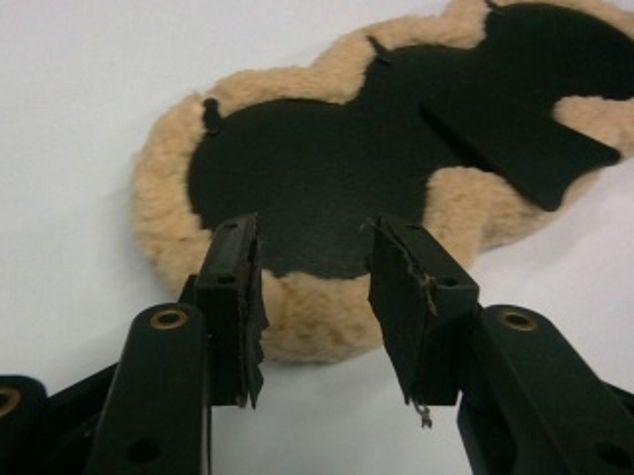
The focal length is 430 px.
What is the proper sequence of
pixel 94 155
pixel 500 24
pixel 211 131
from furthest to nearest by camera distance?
1. pixel 500 24
2. pixel 94 155
3. pixel 211 131

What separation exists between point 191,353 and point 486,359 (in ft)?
0.15

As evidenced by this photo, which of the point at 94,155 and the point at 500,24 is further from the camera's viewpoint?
the point at 500,24

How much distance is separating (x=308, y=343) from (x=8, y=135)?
0.18 m

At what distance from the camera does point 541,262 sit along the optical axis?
0.624 feet

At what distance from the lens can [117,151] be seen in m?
0.20

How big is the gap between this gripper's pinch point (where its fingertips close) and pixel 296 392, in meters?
0.06

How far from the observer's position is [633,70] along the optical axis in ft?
0.76

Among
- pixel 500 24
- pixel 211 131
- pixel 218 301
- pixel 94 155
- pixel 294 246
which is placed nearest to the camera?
pixel 218 301

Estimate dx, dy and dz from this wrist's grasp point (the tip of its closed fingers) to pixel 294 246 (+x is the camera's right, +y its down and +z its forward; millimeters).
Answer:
(-7, -5, 31)

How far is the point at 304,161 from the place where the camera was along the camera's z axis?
168 millimetres

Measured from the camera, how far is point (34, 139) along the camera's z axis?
19.2 cm

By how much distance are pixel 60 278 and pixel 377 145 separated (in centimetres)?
13.5

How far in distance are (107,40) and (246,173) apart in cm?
15.5

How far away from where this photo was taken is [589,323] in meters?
0.18

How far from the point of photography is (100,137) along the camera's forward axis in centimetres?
19.8

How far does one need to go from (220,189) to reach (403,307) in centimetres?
9.1

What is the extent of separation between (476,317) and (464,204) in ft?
0.30

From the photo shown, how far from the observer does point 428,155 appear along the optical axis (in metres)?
0.18

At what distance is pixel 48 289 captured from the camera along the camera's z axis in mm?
153

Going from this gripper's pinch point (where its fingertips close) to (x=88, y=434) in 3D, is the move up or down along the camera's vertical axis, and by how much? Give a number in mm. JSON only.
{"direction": "down", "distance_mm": 22}

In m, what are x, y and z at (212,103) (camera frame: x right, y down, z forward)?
(-0.044, -0.056, 0.178)

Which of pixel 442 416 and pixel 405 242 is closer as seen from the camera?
pixel 405 242

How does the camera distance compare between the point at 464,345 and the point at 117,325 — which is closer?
the point at 464,345

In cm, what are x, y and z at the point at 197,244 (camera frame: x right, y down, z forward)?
(-4.0, 0.2, 13.9)

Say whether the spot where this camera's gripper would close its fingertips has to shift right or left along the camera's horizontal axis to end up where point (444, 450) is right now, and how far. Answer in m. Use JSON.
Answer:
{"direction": "right", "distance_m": 0.042}

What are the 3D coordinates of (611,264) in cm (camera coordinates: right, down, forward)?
(12.5, 1.1, 19.5)
